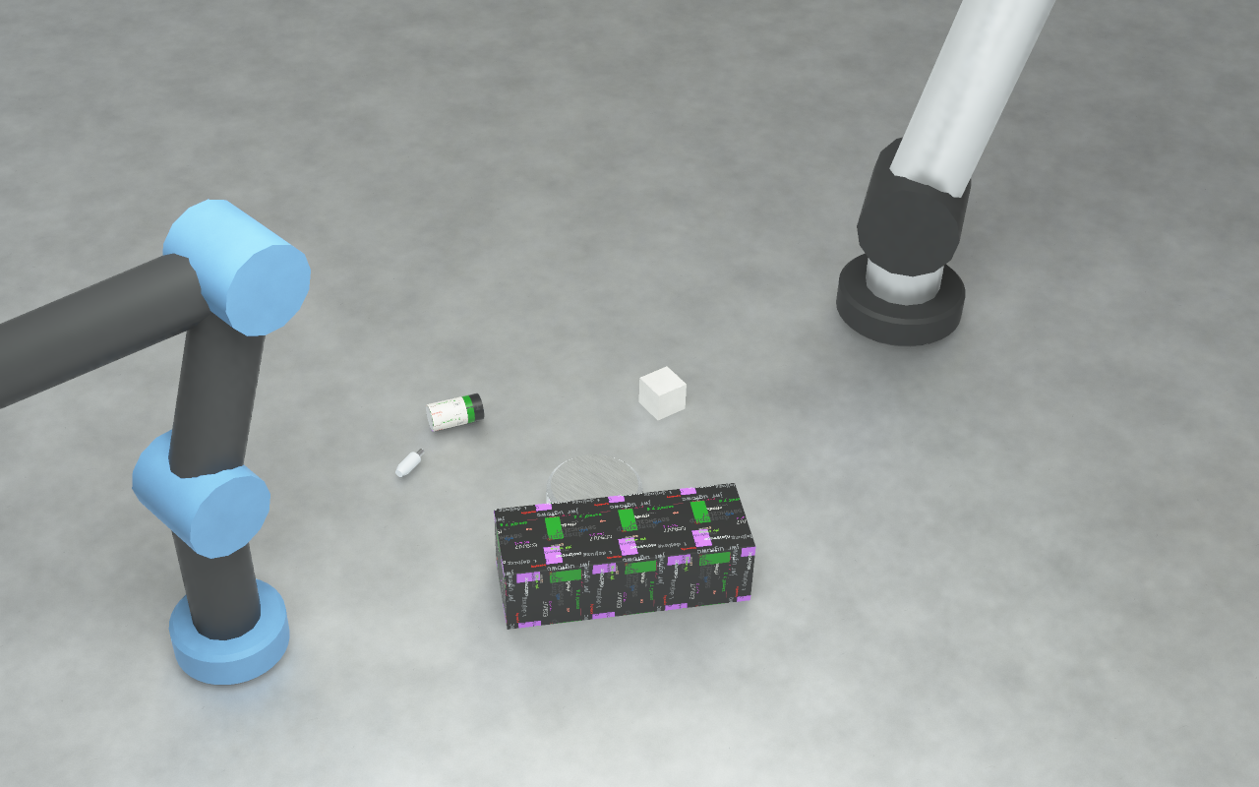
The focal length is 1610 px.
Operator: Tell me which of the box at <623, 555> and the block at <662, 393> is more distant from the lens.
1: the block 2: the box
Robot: 1
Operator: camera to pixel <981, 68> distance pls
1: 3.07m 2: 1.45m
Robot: 2
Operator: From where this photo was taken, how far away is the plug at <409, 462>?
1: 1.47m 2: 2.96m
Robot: 1
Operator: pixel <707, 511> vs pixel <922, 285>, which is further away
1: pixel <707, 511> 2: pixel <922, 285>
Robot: 2
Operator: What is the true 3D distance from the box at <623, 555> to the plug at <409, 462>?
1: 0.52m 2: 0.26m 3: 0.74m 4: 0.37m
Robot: 2
